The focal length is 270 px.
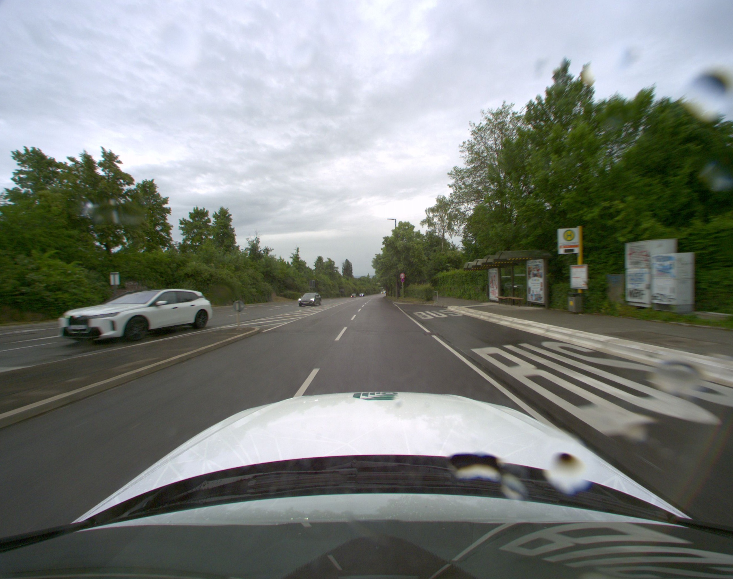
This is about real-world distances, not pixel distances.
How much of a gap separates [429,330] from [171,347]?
783 centimetres

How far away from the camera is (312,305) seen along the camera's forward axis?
30493mm

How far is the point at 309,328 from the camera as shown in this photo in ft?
36.5

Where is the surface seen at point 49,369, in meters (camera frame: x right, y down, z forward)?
(-5.74, 1.43, 4.88)

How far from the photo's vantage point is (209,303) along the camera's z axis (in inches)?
498

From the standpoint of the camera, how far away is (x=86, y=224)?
21.5 m

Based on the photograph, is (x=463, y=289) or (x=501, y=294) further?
(x=463, y=289)

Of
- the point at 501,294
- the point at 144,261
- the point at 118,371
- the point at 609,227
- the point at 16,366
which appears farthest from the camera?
the point at 144,261

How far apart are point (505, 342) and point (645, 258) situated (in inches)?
215

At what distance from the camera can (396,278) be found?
38.9 m

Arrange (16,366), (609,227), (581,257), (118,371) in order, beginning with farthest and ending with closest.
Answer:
(581,257), (609,227), (16,366), (118,371)

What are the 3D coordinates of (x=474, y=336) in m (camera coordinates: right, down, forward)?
(3.14, 1.45, 8.39)

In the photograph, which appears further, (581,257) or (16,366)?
(581,257)

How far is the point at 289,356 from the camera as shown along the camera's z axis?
6.34 metres

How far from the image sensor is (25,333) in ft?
35.3

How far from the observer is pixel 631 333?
20.7 ft

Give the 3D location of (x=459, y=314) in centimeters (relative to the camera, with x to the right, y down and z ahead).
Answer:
(465, 140, 1460)

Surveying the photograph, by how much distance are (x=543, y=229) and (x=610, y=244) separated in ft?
8.06

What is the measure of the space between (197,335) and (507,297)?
16.0 m

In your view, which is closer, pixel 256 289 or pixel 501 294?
pixel 501 294

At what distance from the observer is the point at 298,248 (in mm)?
66263

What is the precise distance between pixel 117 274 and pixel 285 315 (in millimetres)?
11765

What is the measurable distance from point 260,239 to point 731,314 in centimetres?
5042
